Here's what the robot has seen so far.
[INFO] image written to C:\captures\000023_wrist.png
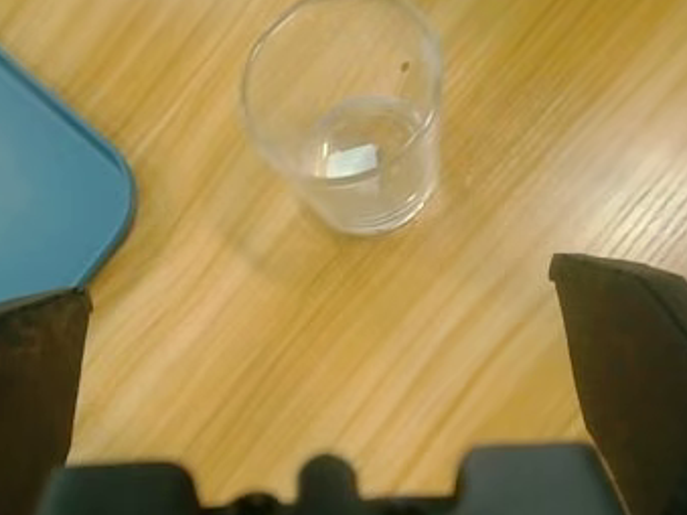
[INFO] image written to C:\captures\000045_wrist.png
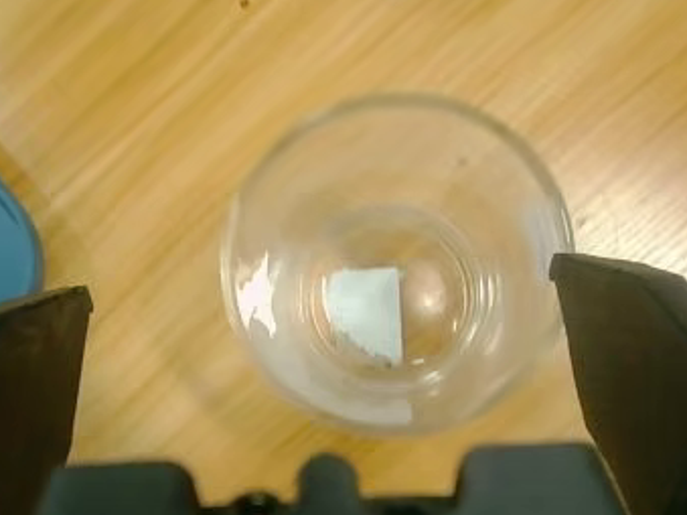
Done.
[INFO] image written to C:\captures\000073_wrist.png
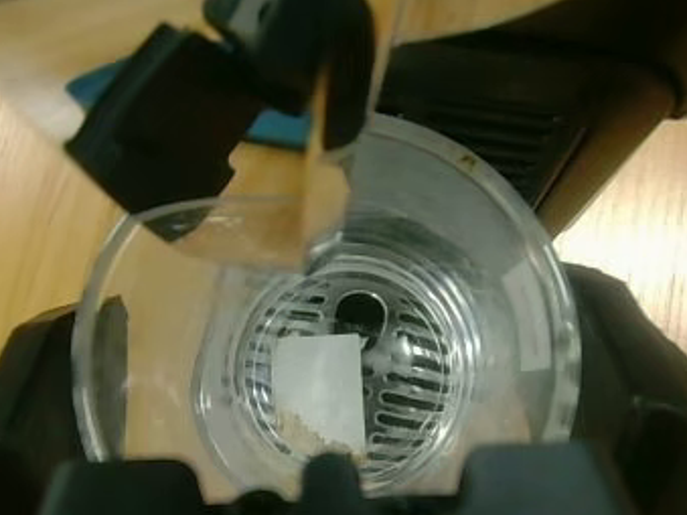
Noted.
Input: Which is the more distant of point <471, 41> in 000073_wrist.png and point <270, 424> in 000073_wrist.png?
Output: point <270, 424> in 000073_wrist.png
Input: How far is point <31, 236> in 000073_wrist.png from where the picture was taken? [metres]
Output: 0.214
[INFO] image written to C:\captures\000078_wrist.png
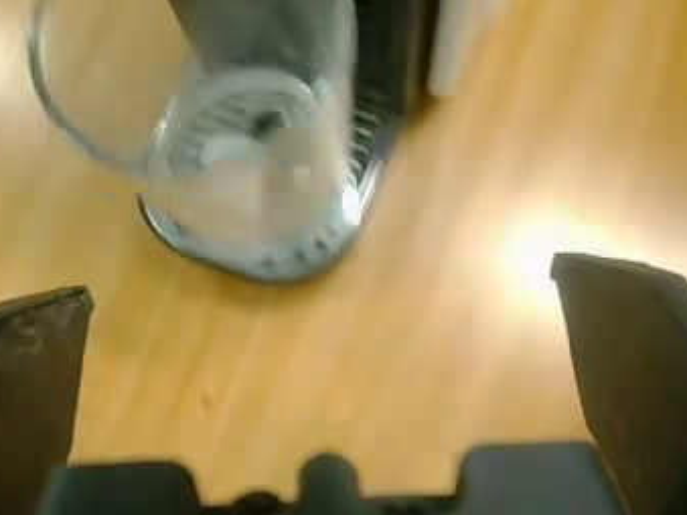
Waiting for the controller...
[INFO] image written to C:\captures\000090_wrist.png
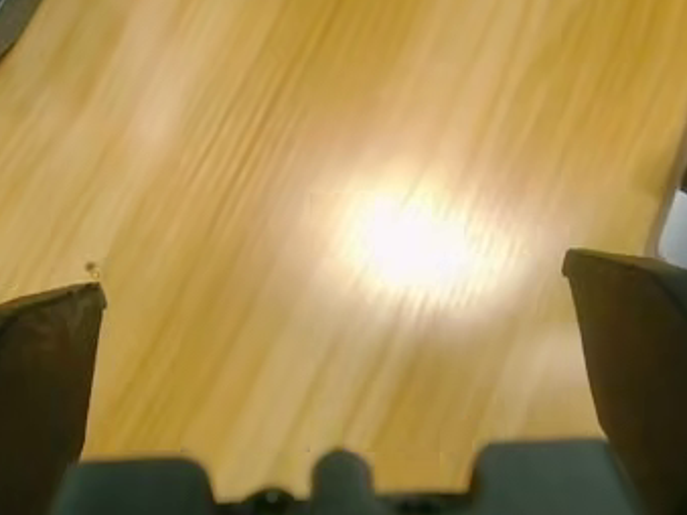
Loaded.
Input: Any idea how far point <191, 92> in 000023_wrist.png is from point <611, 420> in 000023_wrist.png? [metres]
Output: 0.284
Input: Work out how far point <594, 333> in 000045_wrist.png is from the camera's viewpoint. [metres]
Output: 0.106
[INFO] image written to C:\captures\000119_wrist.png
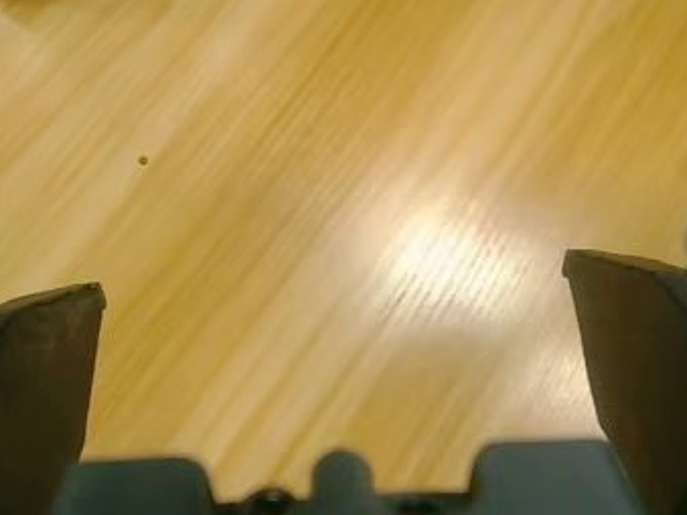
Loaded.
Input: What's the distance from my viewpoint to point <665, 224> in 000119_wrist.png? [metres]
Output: 0.283
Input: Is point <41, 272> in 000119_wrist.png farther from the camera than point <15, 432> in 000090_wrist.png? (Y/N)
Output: Y
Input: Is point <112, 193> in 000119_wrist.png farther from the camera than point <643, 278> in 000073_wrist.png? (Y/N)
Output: Y
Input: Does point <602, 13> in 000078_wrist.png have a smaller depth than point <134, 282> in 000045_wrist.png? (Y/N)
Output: N
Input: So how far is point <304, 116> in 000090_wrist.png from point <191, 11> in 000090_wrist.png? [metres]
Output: 0.066
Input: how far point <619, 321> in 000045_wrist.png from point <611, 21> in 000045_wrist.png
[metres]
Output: 0.155
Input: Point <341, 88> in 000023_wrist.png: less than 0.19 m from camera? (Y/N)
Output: N
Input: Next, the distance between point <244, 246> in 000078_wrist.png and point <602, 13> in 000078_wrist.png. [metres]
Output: 0.172
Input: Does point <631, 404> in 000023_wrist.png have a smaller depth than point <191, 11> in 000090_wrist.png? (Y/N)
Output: Y
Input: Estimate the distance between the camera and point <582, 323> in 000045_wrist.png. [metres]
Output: 0.110
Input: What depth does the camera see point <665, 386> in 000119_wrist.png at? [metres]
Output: 0.088
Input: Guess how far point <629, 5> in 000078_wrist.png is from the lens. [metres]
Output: 0.254
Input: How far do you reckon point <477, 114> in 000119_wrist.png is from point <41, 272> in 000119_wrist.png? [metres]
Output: 0.201
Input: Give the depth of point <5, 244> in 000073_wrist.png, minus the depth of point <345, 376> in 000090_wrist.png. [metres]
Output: -0.033
